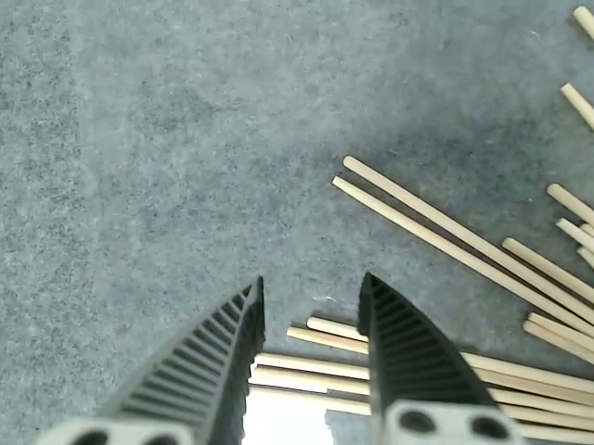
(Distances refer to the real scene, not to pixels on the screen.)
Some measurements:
<question>What is the direct line distance between the spot at x=347, y=354 and the spot at x=457, y=245? Tell me briefly.</question>
<answer>I'd say 3.1 in.</answer>
<question>Please report how much more distance separates the camera from the spot at x=457, y=245 than from the spot at x=399, y=326. Tell me briefly.</question>
<answer>4.0 in behind.</answer>
<question>What's the depth of the spot at x=143, y=199 in this frame? Tell me briefly.</question>
<answer>About 9.1 in from the camera.</answer>
